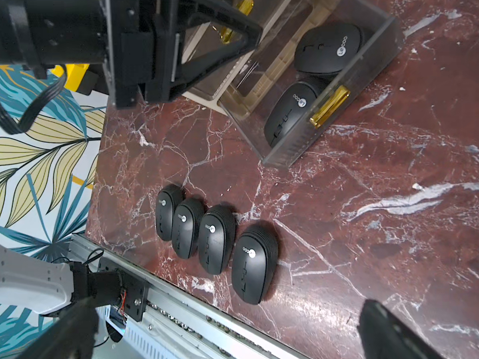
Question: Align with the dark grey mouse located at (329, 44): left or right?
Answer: My answer: right.

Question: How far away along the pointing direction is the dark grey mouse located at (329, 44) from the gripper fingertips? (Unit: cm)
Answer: It's 27.5 cm.

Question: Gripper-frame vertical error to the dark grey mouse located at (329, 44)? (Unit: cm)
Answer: It's 5.9 cm up.

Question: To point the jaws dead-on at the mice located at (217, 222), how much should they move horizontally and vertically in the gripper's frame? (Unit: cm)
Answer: Shift 1.4 cm to the left and 17.1 cm down.

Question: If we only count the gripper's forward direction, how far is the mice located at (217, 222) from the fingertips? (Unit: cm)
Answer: The mice located at (217, 222) is 25.9 cm ahead.

